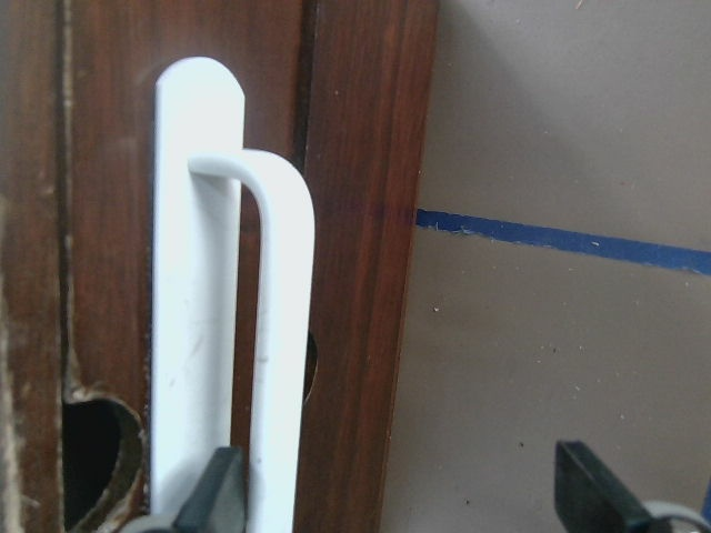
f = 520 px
[request] Which is farther from the spot the photo was taken from, the surface at (670, 322) or the surface at (27, 450)?
[reply] The surface at (670, 322).
[request] Which is farther from the spot the photo was taken from, the surface at (59, 374) or the surface at (590, 285)?
[reply] The surface at (590, 285).
[request] How far away from the viewer does the surface at (600, 295) sit? Give it in centimetres.
[reply] Around 23.7 cm.
